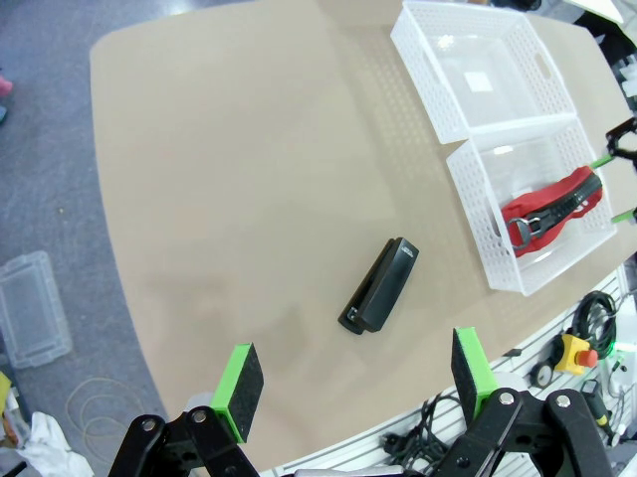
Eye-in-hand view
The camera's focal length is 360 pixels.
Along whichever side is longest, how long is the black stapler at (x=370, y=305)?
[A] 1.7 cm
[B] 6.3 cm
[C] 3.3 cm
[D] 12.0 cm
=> D
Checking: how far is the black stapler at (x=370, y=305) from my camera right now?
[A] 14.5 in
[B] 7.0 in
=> A
